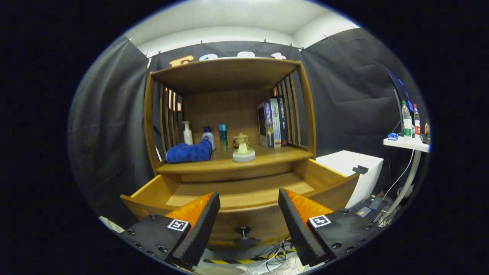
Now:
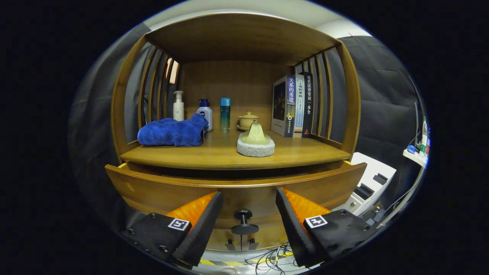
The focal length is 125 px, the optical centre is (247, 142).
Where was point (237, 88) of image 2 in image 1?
[229, 114]
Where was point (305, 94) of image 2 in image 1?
[279, 113]
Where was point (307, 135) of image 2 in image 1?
[285, 144]
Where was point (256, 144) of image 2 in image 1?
[243, 155]
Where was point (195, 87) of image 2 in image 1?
[197, 115]
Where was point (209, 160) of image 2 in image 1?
[217, 166]
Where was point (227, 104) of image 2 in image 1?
[224, 129]
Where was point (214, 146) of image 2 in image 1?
[218, 159]
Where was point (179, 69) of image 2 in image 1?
[182, 101]
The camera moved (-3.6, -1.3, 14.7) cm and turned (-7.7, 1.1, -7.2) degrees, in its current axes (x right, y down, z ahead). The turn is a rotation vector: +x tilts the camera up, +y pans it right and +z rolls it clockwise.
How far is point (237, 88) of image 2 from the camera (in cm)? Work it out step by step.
Same point in image 1: (229, 114)
Lens distortion: too large to triangulate
Estimated depth: about 44.9 cm
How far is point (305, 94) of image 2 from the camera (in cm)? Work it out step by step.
Same point in image 1: (279, 113)
Lens distortion: too large to triangulate
Estimated depth: about 33.3 cm
